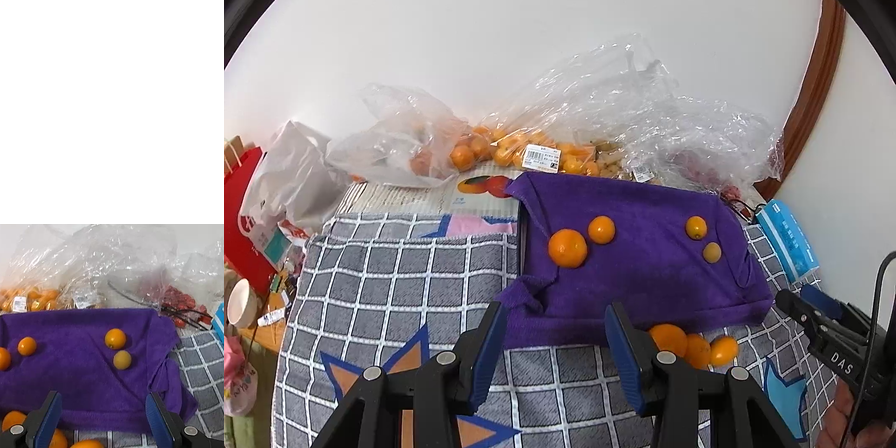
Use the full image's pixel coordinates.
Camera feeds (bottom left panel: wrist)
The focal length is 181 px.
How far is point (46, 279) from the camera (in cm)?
37.8
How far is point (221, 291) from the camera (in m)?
0.37
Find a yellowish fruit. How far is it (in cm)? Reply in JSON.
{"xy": [122, 360], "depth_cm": 26.1}
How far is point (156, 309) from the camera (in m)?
0.33
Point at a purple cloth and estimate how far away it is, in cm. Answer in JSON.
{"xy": [76, 378], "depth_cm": 26.6}
